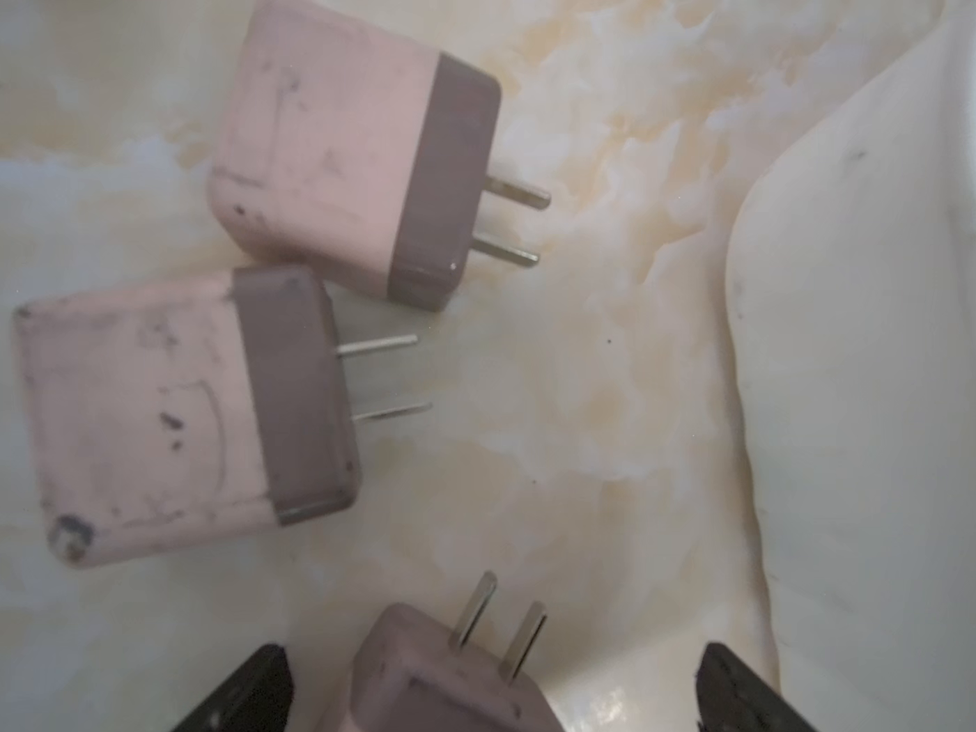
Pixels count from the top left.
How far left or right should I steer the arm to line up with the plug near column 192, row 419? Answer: Estimate: 0.047 meters to the left.
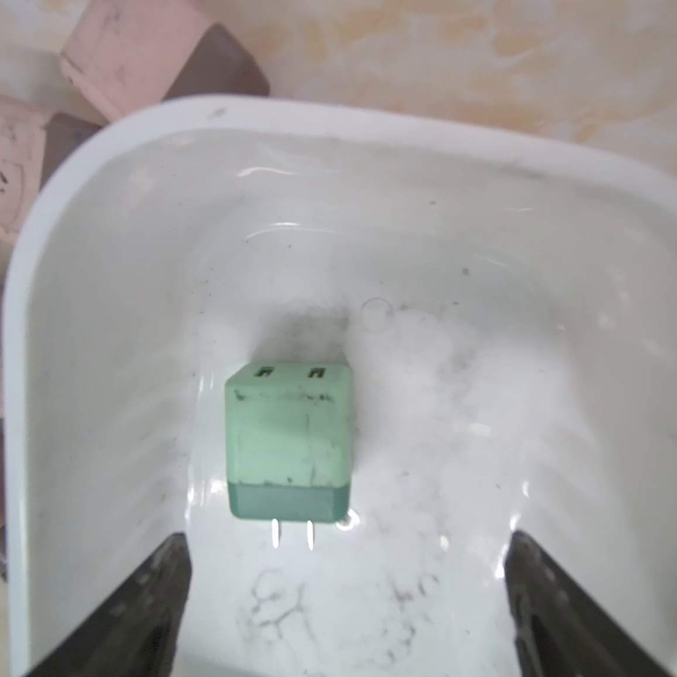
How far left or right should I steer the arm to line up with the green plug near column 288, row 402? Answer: Estimate: 0.020 meters to the left.
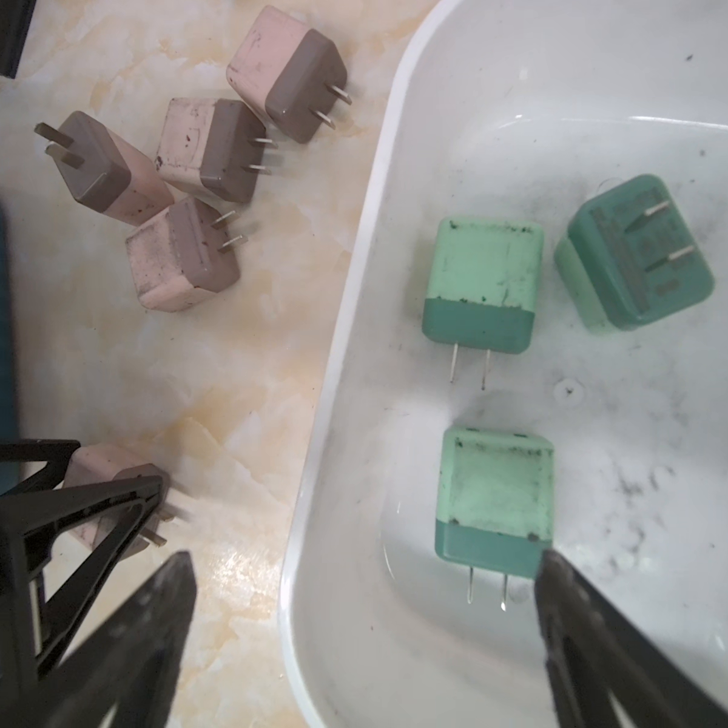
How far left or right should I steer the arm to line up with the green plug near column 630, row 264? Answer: Estimate: 0.081 meters to the right.
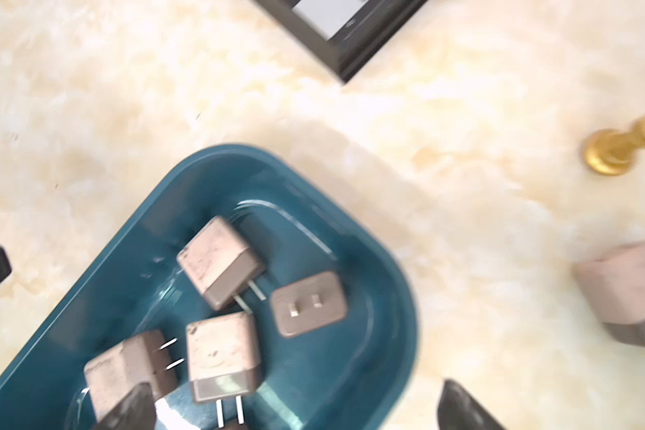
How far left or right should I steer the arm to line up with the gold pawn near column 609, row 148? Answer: Estimate: 0.195 meters to the right.
